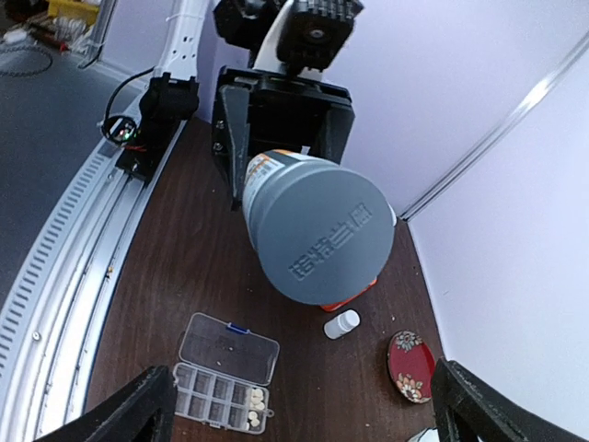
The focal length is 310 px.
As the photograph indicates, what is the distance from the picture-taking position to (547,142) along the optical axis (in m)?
0.62

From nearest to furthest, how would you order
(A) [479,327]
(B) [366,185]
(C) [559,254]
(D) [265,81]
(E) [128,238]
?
(B) [366,185]
(D) [265,81]
(E) [128,238]
(C) [559,254]
(A) [479,327]

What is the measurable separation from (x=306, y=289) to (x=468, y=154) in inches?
35.65

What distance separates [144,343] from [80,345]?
81 millimetres

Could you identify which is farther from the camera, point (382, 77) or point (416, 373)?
point (382, 77)

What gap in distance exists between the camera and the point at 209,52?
1.898ft

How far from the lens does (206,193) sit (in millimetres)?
546

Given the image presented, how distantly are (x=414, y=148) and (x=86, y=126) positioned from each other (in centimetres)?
79.6

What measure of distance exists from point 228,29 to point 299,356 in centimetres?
44.6

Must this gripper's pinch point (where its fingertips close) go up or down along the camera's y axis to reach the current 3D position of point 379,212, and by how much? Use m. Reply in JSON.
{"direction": "up", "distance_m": 0.057}

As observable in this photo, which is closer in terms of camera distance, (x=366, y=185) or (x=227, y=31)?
(x=366, y=185)

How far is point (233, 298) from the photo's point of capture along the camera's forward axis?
1.468 feet

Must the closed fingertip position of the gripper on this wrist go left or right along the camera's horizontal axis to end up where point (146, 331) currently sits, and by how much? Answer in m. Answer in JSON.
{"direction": "left", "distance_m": 0.192}

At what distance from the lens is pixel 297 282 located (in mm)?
108

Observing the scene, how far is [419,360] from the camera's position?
572 mm

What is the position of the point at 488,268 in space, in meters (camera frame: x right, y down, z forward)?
(0.471, 0.124, 0.674)

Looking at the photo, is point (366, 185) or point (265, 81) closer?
point (366, 185)

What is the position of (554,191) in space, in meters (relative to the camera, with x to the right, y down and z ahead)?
(0.615, -0.067, 0.576)

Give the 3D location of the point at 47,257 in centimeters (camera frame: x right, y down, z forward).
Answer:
(-32.2, 4.9, 30.8)

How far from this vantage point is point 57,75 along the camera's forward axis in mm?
474

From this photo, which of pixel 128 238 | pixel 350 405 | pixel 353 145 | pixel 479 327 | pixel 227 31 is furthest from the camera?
pixel 353 145

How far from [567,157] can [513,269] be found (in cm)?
31.7

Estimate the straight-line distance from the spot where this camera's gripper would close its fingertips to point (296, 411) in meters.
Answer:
0.36

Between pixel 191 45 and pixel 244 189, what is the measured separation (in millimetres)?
390

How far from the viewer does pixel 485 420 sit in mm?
60

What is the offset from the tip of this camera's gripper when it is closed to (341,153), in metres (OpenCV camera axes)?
(0.026, -0.097, 0.108)

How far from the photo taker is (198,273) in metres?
0.44
